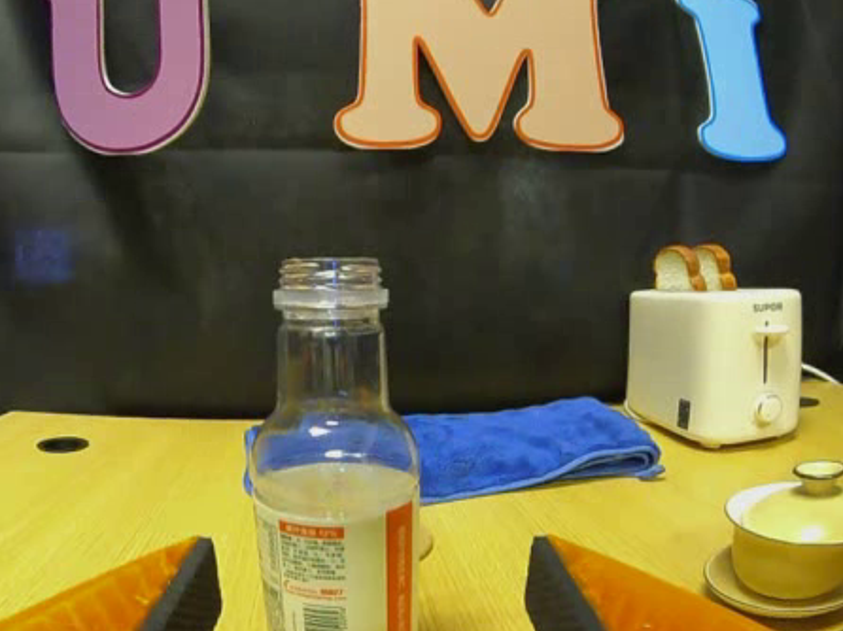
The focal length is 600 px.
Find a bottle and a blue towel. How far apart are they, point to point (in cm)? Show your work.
Bottle: at (331, 467), depth ≈ 19.3 cm
Blue towel: at (492, 452), depth ≈ 51.5 cm
Difference in the image plane ≈ 15.5 cm
Depth difference = 51.5 - 19.3 = 32.2 cm
Straight-line distance = sqrt(difference in the image plane^2 + depth difference^2) = sqrt(15.5^2 + 32.2^2) = 35.7 cm
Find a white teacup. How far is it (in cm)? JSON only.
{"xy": [809, 524], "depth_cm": 21.6}
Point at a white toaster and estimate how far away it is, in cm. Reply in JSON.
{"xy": [719, 339], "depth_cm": 54.5}
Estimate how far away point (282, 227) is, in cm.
65.2
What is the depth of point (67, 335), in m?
0.64
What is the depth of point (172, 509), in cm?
42.2
